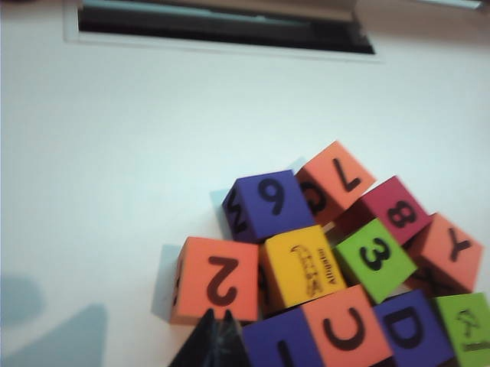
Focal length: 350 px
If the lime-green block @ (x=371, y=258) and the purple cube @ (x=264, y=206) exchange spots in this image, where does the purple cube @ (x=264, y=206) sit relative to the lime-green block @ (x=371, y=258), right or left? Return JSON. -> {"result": "right"}
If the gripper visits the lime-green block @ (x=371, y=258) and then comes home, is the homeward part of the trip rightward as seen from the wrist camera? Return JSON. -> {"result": "no"}
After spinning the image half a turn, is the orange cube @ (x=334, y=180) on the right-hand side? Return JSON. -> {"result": "no"}
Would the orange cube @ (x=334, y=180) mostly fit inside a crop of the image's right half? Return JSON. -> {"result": "yes"}
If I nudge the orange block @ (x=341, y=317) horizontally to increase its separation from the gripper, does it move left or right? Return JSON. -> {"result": "right"}
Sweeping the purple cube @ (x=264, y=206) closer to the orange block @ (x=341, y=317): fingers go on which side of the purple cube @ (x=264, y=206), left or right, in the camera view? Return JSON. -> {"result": "left"}
